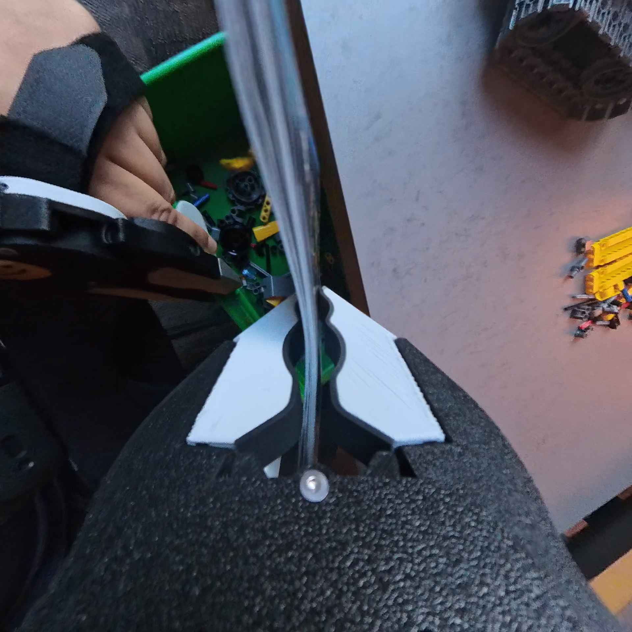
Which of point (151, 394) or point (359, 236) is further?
point (151, 394)

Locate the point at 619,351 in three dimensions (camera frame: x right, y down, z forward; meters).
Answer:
(0.382, 0.045, 0.333)

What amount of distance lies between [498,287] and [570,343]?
0.140 metres

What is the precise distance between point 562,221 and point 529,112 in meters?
0.104

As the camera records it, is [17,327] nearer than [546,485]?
Yes

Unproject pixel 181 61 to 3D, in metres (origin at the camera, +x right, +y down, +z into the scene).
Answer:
(-0.083, -0.156, 0.163)

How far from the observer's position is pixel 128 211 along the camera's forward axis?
0.119 meters

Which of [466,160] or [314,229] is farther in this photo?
[466,160]

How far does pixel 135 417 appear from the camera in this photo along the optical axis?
0.296 metres

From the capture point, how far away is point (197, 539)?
44mm

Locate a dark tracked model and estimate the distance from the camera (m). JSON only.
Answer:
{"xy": [564, 61], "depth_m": 0.199}

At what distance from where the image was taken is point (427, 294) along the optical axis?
8.89 inches

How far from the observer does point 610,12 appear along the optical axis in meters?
0.155

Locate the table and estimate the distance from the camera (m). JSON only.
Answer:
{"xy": [461, 171], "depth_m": 0.207}

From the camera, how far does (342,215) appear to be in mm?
195

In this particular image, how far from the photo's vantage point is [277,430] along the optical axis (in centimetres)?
6.8

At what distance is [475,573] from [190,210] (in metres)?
0.208

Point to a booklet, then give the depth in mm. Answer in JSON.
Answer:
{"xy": [274, 102], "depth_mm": 75}

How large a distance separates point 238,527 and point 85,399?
309 millimetres

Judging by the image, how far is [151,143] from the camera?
137mm
